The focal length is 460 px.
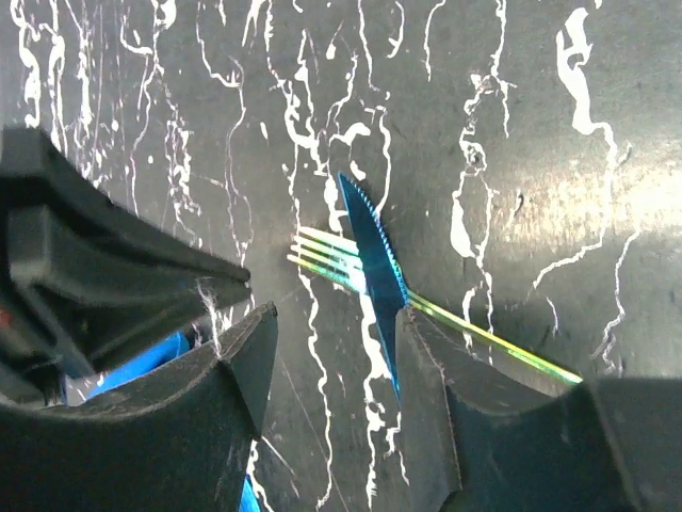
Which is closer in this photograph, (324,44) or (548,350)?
(548,350)

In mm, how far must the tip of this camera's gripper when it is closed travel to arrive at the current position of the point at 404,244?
94

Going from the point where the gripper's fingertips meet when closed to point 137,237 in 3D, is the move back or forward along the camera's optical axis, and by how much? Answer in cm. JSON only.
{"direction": "forward", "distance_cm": 3.9}

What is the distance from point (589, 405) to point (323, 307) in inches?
8.87

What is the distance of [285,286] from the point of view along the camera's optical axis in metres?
0.271

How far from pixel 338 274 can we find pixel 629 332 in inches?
5.50

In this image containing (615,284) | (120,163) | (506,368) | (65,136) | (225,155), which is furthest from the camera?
(65,136)

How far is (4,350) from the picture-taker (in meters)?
0.153

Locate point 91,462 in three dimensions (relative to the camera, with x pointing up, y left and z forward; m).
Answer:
(-0.022, 0.027, 0.050)

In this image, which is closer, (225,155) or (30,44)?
(225,155)

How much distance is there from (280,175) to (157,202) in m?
0.108

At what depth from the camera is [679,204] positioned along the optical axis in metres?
0.174

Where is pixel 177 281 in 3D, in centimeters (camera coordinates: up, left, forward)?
(-1.1, 6.9, 19.6)

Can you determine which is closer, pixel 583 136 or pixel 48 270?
pixel 48 270

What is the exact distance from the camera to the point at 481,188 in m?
0.213

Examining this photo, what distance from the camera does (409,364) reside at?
0.114 meters

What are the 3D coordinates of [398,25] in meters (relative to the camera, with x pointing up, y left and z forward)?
(0.116, -0.029, 0.232)

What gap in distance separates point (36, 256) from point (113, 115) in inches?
10.10

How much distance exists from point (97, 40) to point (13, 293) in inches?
11.81

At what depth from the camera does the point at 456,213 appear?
0.219 m

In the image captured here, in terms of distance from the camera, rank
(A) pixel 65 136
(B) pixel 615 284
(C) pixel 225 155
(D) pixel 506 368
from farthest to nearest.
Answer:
(A) pixel 65 136, (C) pixel 225 155, (D) pixel 506 368, (B) pixel 615 284

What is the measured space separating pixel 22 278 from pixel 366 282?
15.4 centimetres

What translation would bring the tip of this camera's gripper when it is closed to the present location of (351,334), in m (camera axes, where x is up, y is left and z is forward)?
(-0.023, -0.008, 0.101)

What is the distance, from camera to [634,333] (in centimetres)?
18.3

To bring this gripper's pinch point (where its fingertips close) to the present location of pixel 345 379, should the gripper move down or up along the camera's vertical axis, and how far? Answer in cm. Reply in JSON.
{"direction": "down", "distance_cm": 4.8}

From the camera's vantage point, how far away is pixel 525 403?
0.070 meters

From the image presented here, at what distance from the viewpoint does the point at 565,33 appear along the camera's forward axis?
0.193 meters
